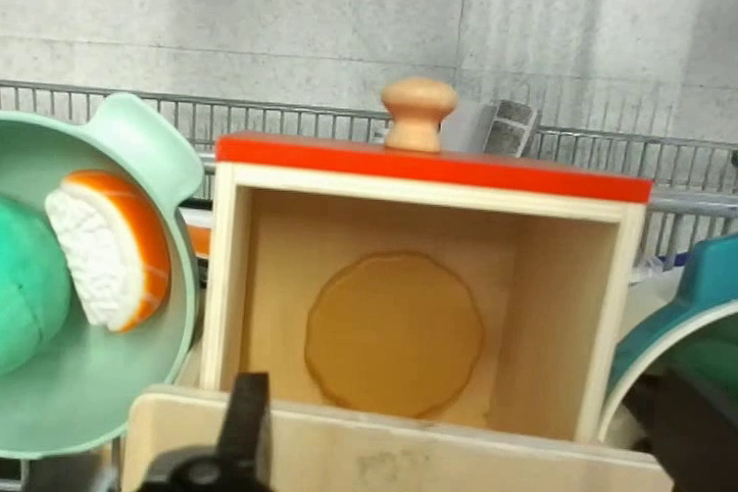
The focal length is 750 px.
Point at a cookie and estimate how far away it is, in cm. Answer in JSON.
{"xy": [393, 334], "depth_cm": 27.6}
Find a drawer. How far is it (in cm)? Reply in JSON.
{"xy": [432, 166], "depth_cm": 19.2}
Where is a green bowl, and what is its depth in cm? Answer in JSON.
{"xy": [18, 403], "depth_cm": 28.1}
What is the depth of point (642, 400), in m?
0.279
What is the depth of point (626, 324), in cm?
26.2
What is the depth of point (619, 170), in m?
0.910
